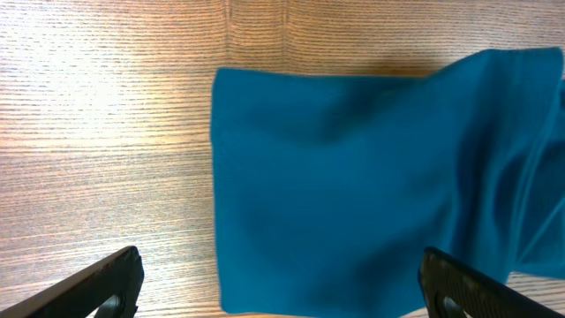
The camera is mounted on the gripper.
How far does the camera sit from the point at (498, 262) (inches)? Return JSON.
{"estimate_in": 9.1}
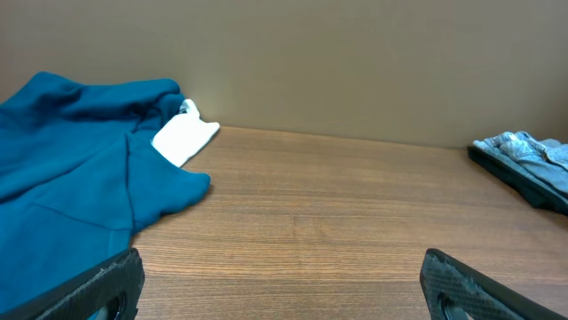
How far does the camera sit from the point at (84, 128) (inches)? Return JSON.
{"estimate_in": 17.5}
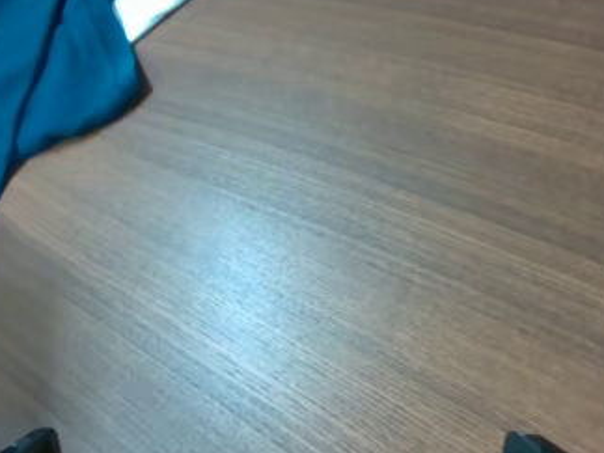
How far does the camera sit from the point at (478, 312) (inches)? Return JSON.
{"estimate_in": 12.7}
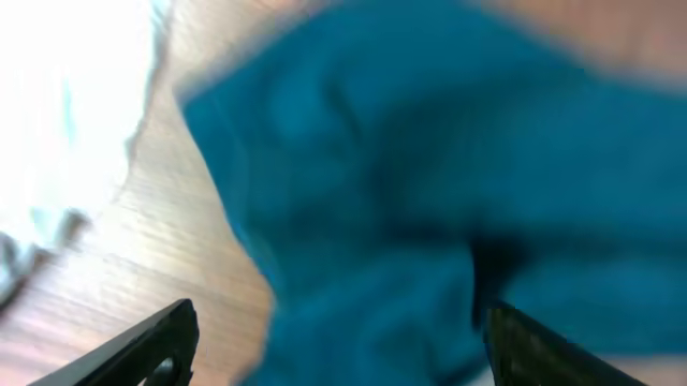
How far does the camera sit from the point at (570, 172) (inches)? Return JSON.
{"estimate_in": 8.0}
